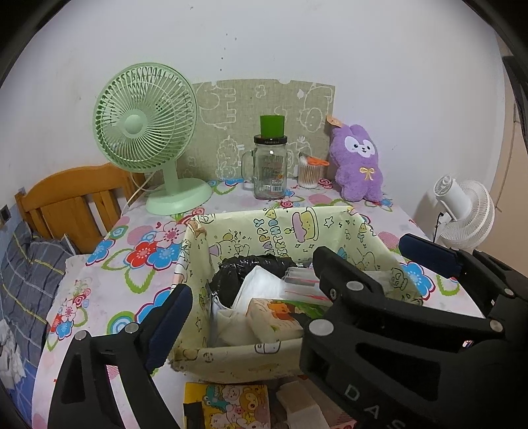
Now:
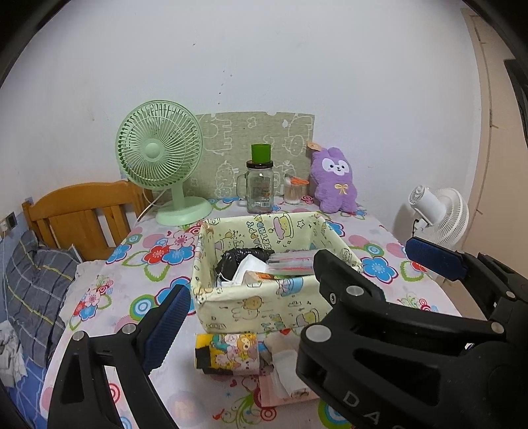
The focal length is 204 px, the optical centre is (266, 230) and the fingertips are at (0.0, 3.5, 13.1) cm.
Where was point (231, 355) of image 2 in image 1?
[231, 415]
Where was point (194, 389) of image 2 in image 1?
out of view
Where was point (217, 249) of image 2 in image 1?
[213, 255]
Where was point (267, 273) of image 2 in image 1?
[284, 302]
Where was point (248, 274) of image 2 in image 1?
[257, 306]
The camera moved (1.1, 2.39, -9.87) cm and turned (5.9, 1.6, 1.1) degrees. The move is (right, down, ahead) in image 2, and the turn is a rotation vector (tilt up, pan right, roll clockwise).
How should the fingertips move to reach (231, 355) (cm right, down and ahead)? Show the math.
In image 1: (231, 415)
Lens distortion: too large to triangulate
Depth ≈ 19.6 cm
Right of the camera ≈ -3.9 cm
Down from the camera ≈ 14.1 cm
From the fingertips = (right, down, depth) − fingertips = (-3.9, 14.1, 19.6) − (0.0, 3.5, 13.1) = (-3.9, 10.6, 6.5) cm
If I closed now, would that point be between the fingertips? no
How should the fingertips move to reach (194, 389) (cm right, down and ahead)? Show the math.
In image 1: out of view, so can't triangulate
Depth ≈ 16.9 cm
Right of the camera ≈ -8.1 cm
Down from the camera ≈ 18.1 cm
From the fingertips = (right, down, depth) − fingertips = (-8.1, 18.1, 16.9) − (0.0, 3.5, 13.1) = (-8.1, 14.6, 3.8) cm
If I closed now, would that point be between the fingertips? no
